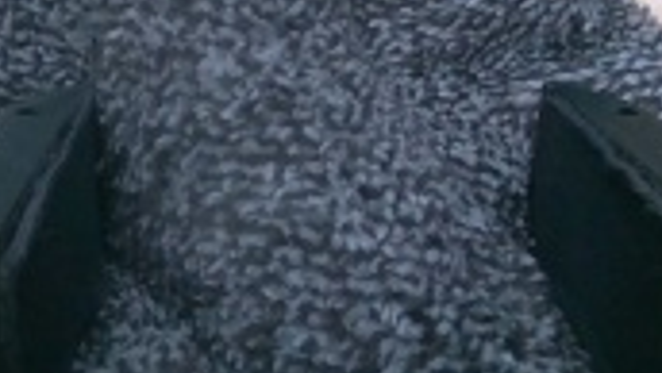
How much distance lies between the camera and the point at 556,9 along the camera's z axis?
0.11 metres

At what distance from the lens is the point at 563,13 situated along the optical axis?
0.11 metres

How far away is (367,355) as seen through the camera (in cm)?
8.0

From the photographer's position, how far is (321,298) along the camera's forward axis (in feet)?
0.27

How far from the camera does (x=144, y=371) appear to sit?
0.260ft

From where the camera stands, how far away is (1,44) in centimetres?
9.2
